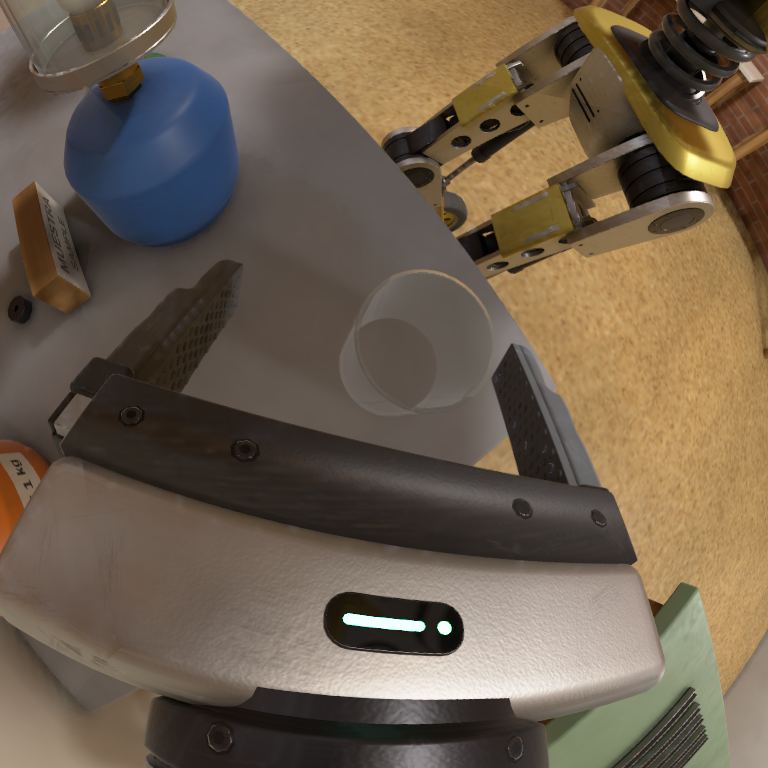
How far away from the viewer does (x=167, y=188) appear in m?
0.215

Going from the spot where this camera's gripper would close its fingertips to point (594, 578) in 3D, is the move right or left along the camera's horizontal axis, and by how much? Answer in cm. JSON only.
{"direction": "right", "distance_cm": 4.1}

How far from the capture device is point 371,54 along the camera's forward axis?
117.9 centimetres

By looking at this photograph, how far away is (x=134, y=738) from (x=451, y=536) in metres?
0.551

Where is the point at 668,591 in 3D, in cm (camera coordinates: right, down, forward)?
(125.3, 91.4, 121.4)

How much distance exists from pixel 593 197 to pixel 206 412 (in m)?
0.586

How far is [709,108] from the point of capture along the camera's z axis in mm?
270

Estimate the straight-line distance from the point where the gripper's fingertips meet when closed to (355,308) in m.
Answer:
0.176

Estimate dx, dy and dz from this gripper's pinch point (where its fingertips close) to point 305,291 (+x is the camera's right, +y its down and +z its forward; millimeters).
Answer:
(-63, -53, 164)

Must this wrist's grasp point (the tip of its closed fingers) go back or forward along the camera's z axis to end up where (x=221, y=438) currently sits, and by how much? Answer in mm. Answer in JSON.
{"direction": "back", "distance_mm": 92}

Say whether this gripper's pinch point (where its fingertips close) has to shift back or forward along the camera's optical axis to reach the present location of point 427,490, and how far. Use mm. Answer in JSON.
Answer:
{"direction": "back", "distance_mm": 87}

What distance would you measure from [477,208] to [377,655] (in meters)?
1.330

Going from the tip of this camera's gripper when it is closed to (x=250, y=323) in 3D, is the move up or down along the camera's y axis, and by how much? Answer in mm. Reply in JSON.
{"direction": "up", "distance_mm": 25}

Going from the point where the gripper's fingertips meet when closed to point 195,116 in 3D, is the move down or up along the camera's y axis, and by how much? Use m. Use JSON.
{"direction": "up", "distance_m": 0.154}

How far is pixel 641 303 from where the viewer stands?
1.291 m

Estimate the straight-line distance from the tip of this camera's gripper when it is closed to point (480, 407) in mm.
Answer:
209

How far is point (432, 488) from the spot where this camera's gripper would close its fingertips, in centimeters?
9.6

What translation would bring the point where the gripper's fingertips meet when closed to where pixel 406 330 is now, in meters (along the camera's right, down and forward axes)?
(0.022, -0.021, 0.177)

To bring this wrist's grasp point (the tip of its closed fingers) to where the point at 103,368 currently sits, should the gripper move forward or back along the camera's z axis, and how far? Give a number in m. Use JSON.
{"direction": "back", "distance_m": 0.080}

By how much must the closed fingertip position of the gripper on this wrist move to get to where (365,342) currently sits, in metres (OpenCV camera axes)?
(-0.012, -0.010, 0.169)
